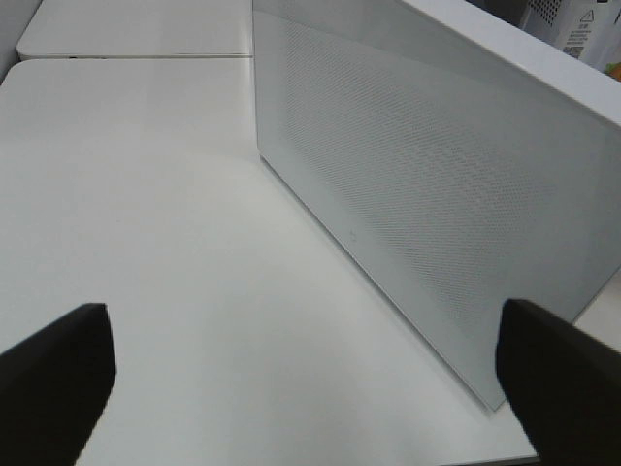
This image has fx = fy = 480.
1. in the picture how much farther away the surface at [255, 339] is than the surface at [475, 325]
Use cm.
Roughly 6.6 cm.
2. Is the surface at [545, 29] more remote from the camera than the surface at [408, 201]? (Y/N)
Y.
3. Compute the norm of the vector from the surface at [408, 201] to the surface at [283, 384]. Use cm.
Roughly 17.2 cm.
